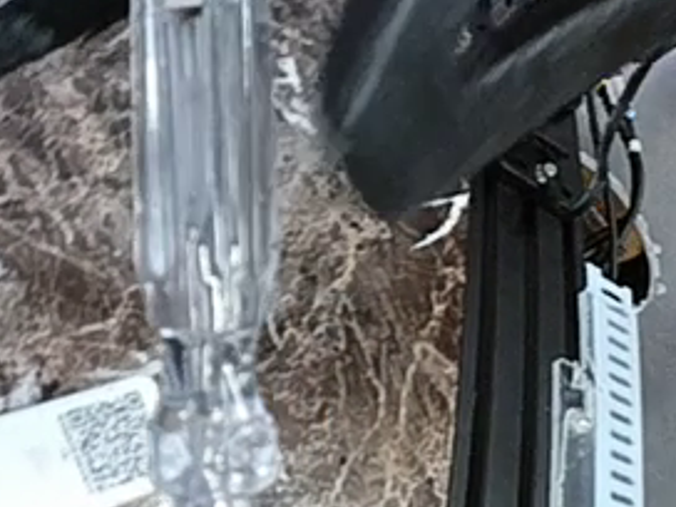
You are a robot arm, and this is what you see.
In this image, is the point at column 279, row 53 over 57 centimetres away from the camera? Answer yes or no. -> No
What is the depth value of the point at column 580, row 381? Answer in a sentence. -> Seen from the camera, the point at column 580, row 381 lies at a depth of 40.5 centimetres.
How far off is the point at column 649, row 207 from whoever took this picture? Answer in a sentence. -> Relative to the camera, the point at column 649, row 207 sits at a depth of 53.2 centimetres.
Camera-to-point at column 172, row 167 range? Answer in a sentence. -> The camera sees the point at column 172, row 167 at a depth of 7.8 centimetres.
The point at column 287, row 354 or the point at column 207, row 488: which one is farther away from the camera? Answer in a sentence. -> As for the point at column 287, row 354 and the point at column 207, row 488, the farther away is the point at column 287, row 354.
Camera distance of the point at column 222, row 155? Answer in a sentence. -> The point at column 222, row 155 sits 7.8 centimetres from the camera.
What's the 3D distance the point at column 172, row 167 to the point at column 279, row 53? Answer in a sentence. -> The point at column 172, row 167 and the point at column 279, row 53 are 32.5 centimetres apart.
